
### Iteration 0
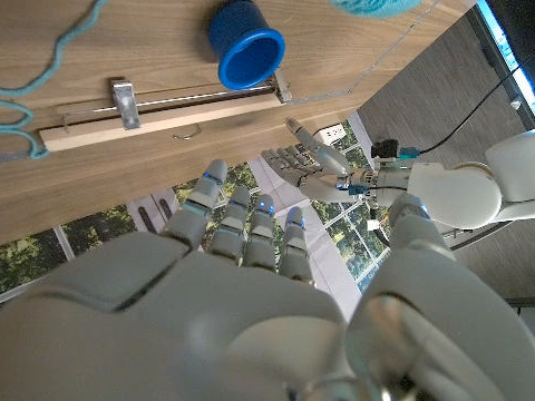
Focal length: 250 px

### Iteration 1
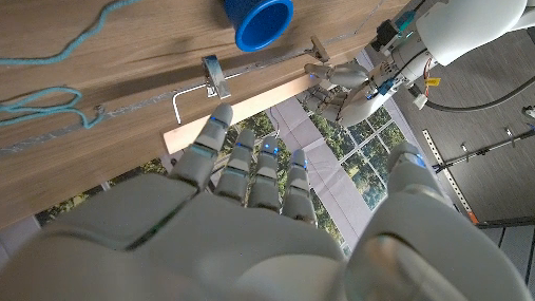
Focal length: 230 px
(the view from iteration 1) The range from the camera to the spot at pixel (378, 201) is 32 inches.
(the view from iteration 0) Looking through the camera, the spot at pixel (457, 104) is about 61 inches away.
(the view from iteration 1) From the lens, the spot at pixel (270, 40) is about 13 inches away.
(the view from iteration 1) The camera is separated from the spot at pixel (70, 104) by 12 inches.
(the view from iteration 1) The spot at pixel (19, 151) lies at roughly 13 inches from the camera.
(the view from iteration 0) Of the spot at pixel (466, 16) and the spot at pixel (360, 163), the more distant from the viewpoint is the spot at pixel (466, 16).
